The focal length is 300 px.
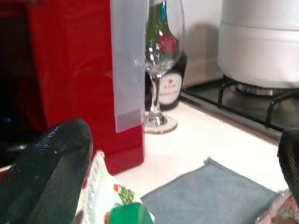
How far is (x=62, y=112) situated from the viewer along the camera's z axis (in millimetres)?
277

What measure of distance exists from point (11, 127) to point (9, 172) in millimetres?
266

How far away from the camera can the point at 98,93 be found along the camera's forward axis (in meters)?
0.29

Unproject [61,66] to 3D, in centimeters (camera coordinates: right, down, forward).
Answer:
(-7.6, -3.9, 26.2)

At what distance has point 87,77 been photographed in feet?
0.91

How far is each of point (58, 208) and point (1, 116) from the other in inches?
11.41

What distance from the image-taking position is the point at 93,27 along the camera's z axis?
0.866ft

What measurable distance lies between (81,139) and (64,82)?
0.625 feet

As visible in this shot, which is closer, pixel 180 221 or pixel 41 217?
pixel 41 217

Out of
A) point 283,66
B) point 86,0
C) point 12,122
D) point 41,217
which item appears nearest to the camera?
point 41,217

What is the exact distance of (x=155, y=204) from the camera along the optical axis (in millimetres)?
301

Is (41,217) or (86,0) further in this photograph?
(86,0)

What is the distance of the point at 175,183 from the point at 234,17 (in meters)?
0.30

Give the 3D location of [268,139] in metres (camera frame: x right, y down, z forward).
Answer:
(0.168, 0.040, 0.419)

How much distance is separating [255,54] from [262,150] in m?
0.16

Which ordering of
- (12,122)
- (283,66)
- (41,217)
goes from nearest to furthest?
(41,217)
(12,122)
(283,66)

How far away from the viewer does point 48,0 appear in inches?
9.26

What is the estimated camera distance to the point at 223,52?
1.719ft

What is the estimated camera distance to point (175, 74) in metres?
0.49

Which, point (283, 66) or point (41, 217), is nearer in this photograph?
point (41, 217)

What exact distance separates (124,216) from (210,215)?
0.17m

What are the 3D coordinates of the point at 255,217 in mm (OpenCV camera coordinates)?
(96, 97, 271)

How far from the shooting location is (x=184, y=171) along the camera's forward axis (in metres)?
0.35
